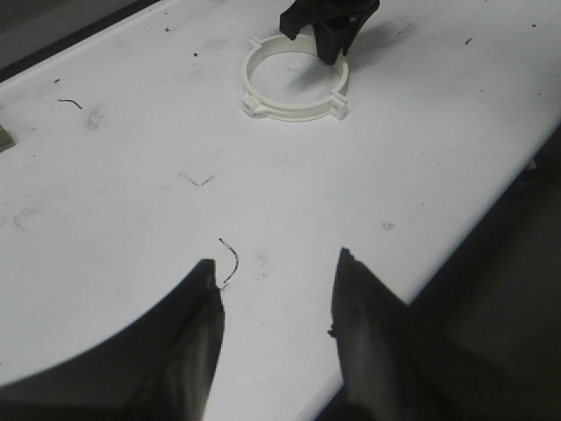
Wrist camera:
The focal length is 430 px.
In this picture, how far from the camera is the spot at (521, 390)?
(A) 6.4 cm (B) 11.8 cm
A
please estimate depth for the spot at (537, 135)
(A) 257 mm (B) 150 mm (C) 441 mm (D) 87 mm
C
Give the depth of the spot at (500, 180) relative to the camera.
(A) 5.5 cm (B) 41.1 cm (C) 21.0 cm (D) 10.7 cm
B
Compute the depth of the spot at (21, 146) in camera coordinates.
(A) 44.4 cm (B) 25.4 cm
A
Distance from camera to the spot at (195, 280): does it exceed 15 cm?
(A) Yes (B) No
B
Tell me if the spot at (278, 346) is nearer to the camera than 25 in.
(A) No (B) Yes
B
